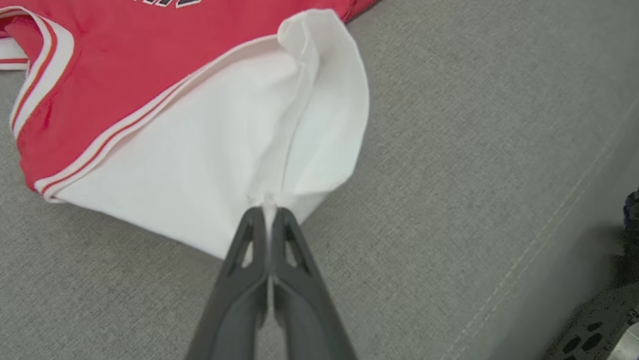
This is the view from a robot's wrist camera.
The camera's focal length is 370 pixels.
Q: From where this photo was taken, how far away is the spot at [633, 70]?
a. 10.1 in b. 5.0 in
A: a
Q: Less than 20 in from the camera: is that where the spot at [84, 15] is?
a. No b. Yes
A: b
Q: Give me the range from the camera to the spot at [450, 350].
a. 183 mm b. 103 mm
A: a
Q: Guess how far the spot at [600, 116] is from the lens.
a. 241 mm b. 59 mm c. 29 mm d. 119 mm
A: a
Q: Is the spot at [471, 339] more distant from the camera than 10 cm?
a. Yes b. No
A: a
